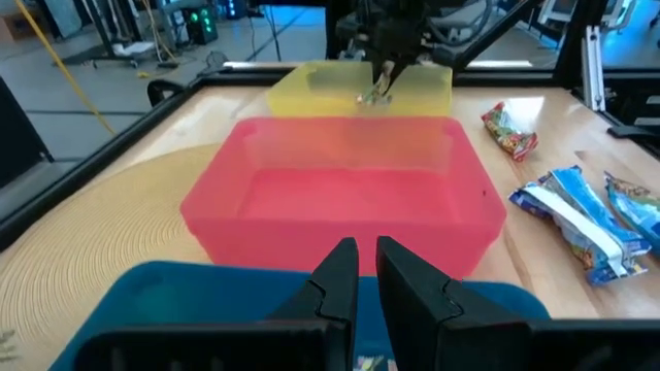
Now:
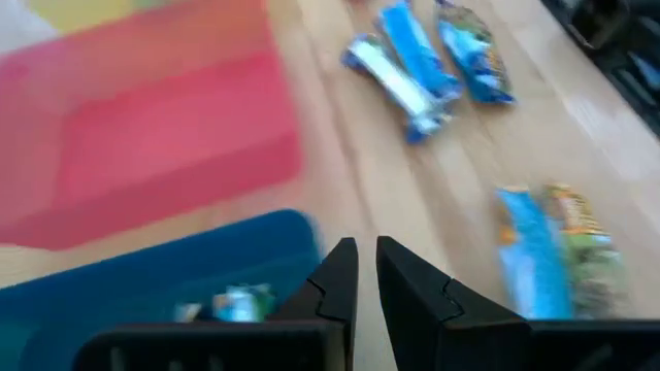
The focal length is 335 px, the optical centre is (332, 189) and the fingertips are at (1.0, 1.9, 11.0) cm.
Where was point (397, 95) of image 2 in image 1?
[586, 233]
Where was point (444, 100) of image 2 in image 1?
[632, 253]
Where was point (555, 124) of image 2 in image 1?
out of view
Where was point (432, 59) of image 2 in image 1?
[610, 219]
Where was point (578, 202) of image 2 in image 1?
out of view
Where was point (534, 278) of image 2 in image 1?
out of view
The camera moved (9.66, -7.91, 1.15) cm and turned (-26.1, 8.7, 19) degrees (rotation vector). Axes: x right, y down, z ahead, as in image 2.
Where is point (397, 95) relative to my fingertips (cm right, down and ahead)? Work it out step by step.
Match in image 1: (586, 233)
Lens distortion: small
Corrected for the turn = (586, 233) rotated by (26.1, -8.7, -19) degrees = (509, 2)
Shift in x = 509 - 397 = 112 px
Pixels from centre = 509 - 332 = 177 px
Depth = (focal length * move right - pixels from centre * move ahead) / shift = (335 * 9.66 - 177 * 1.15) / 112 = (3236.1 - 203.55) / 112 = 3032.55 / 112 = 27.1 cm
Right of the camera = (x - centre x) * depth / focal length = (397 - 332) * 27.1 / 335 = 5.3 cm
Down from the camera = (y - centre y) * depth / focal length = (95 - 189) * 27.1 / 335 = -7.6 cm
Offset = (right, down, depth) - fingertips = (5.3, -7.6, 27.1) - (1.0, 1.9, 11.0) = (4.3, -9.5, 16.1) cm
Between the fingers? no
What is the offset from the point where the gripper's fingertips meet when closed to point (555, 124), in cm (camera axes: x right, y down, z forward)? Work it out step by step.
Match in image 1: out of view, so can't triangulate
Estimated depth ~ 26.9 cm
Right of the camera ~ 18.1 cm
Down from the camera ~ -5.3 cm
Offset = (right, down, depth) - fingertips = (18.1, -5.3, 26.9) - (1.0, 1.9, 11.0) = (17.1, -7.2, 15.9) cm
Between the fingers? no
